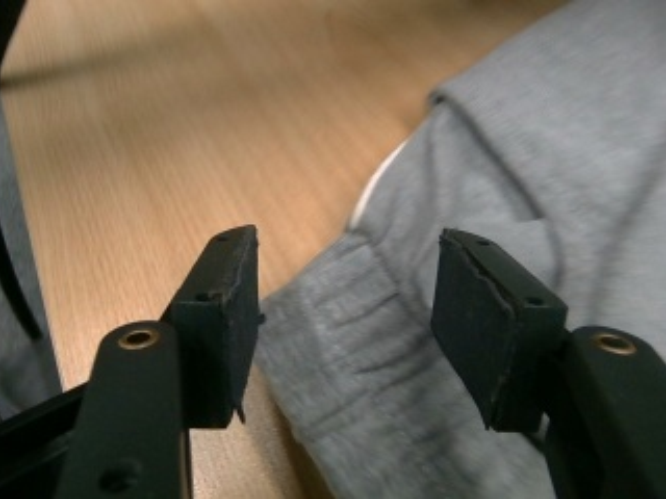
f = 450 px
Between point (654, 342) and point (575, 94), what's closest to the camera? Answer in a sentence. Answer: In the comparison between point (654, 342) and point (575, 94), the closer to the camera is point (654, 342).
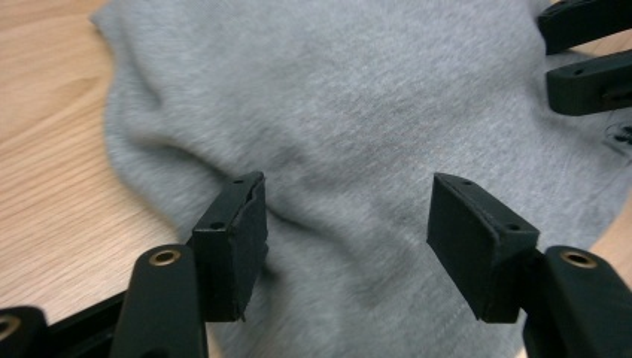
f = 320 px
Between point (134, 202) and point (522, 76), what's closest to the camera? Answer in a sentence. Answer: In the comparison between point (134, 202) and point (522, 76), the closer to the camera is point (134, 202).
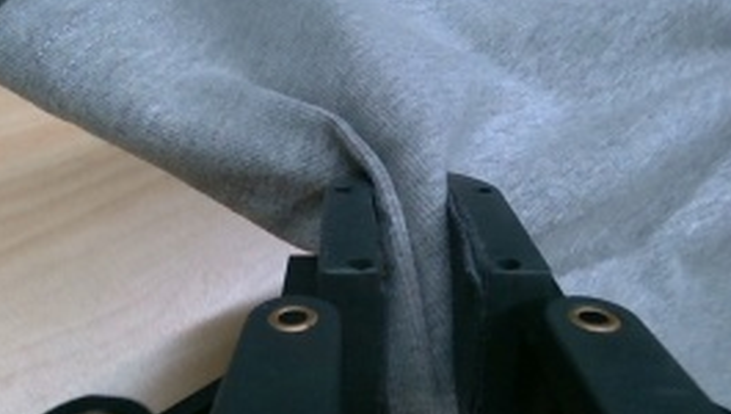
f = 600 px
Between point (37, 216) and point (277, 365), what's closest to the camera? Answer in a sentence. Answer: In the comparison between point (37, 216) and point (277, 365), the closer to the camera is point (277, 365).
